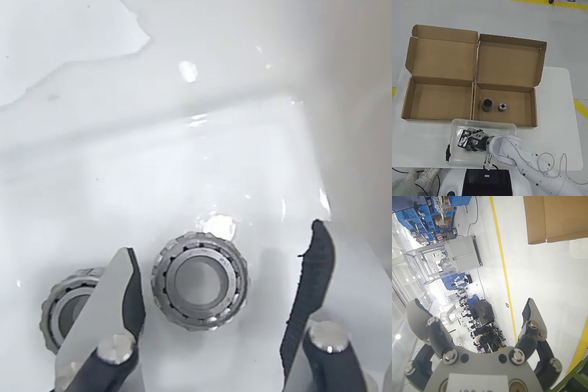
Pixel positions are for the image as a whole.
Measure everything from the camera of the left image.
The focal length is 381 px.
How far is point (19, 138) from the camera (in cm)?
15.1
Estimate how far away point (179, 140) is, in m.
0.156
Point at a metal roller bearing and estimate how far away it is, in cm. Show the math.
Pixel: (199, 281)
Edge pixels: (154, 261), (244, 301)
Apparent size = √((244 − 154)² + (301 − 261)²) = 98 px
Real size ≈ 3.6 cm
Distance = focal length × real size ÷ apparent size = 381 × 3.6 ÷ 98 = 14.0 cm
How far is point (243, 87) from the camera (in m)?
0.148
